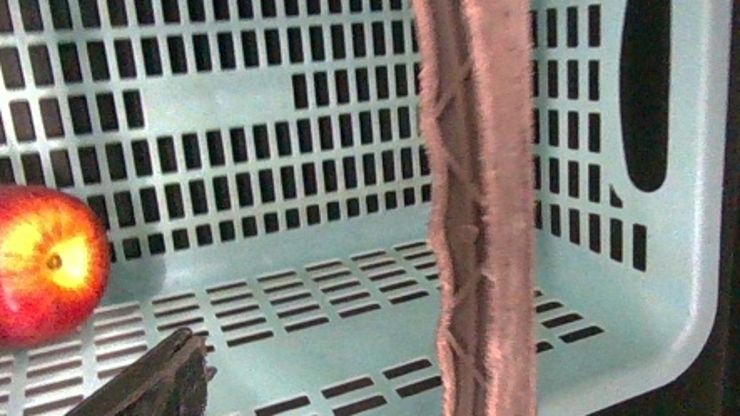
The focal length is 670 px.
If the robot picked up the light blue basket at (298, 2), it would carry it to the apple at (5, 263) by moving it to the left in the frame.
The apple at (5, 263) is the target; the vertical direction the light blue basket at (298, 2) needs to travel in the image is down.
